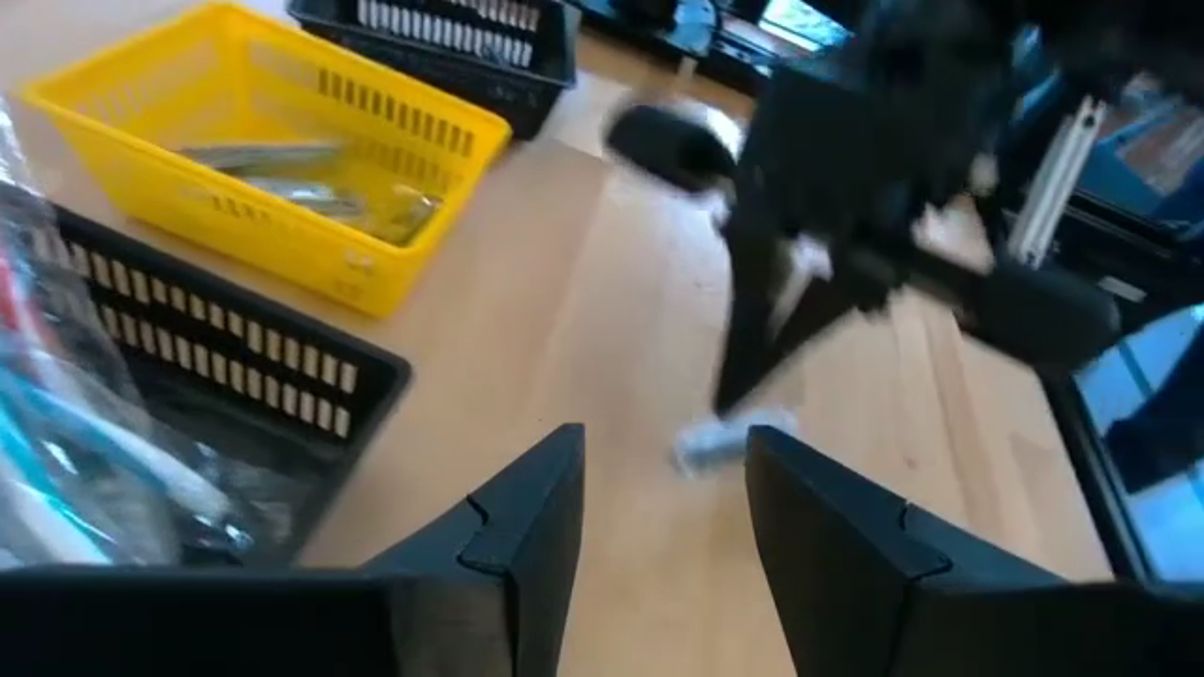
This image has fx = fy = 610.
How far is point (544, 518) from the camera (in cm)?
7.2
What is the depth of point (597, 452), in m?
0.268
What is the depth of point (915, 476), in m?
0.322
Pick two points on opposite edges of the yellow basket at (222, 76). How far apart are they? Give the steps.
True size ≈ 15.4 cm
Edges: (74, 66), (452, 220)
Size in the image = √((452 − 74)² + (220 − 66)²) = 408 px
